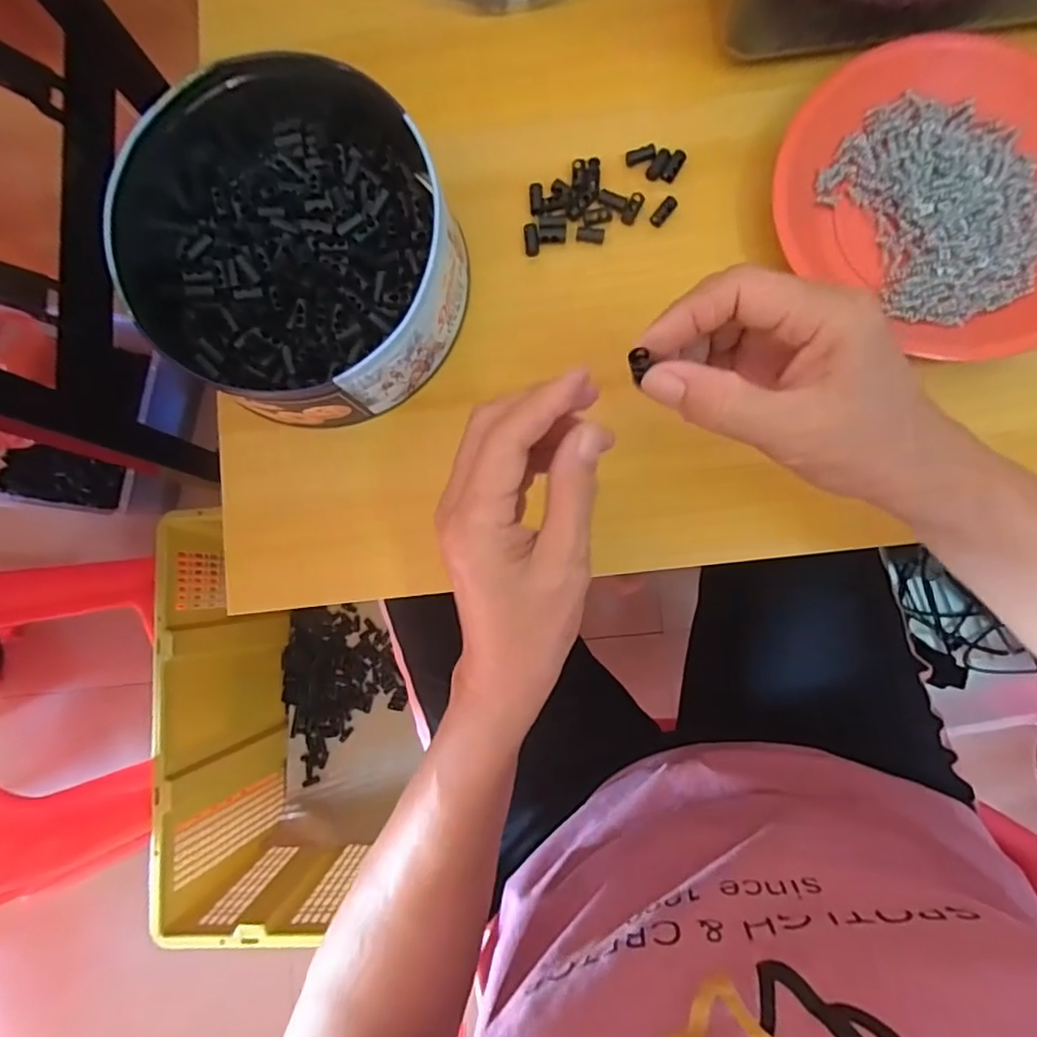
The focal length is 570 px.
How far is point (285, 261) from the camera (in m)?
0.310
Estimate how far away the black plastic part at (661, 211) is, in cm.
36.7
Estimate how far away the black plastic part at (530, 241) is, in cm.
36.9
